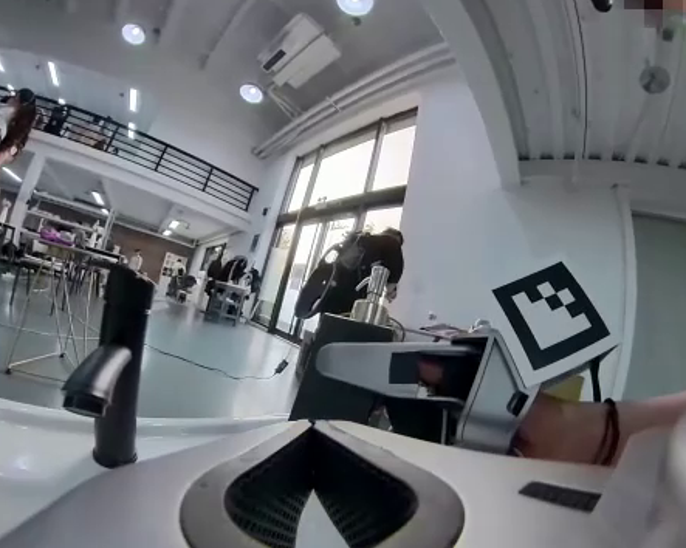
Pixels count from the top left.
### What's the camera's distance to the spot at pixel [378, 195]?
About 361.8 cm from the camera.

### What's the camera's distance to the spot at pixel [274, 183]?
About 563.0 cm from the camera.

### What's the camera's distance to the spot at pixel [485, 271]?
About 211.9 cm from the camera.

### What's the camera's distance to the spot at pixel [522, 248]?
About 194.6 cm from the camera.

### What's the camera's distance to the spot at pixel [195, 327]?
About 289.6 cm from the camera.

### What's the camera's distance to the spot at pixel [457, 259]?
About 233.1 cm from the camera.

